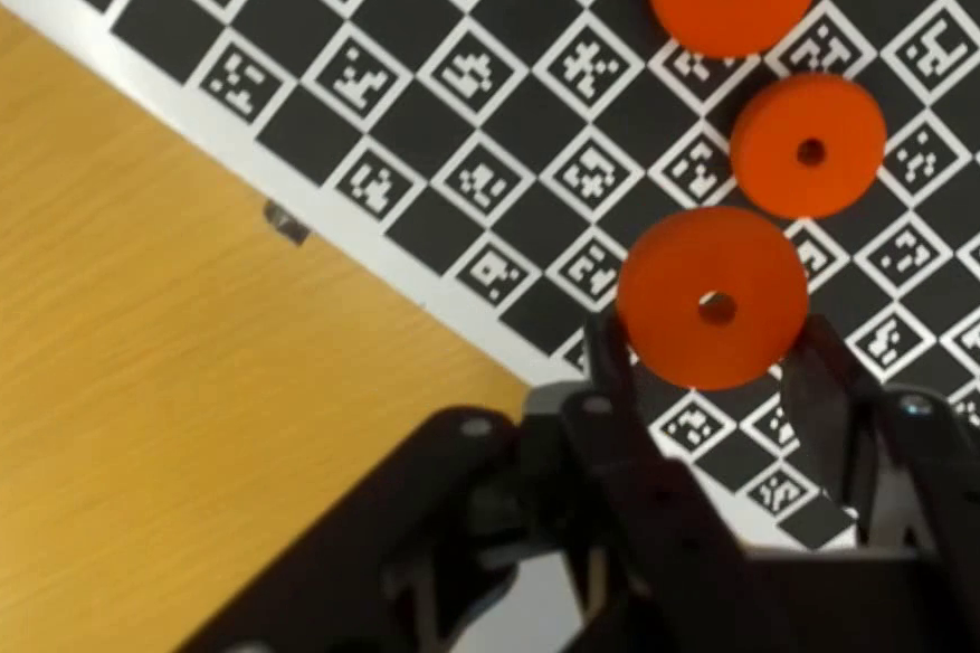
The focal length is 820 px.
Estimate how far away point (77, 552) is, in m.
0.316
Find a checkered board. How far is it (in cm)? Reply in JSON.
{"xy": [364, 8], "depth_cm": 19.2}
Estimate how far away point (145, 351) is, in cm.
26.6
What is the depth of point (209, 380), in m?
0.271
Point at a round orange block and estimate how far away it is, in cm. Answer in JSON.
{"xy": [722, 310], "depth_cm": 16.5}
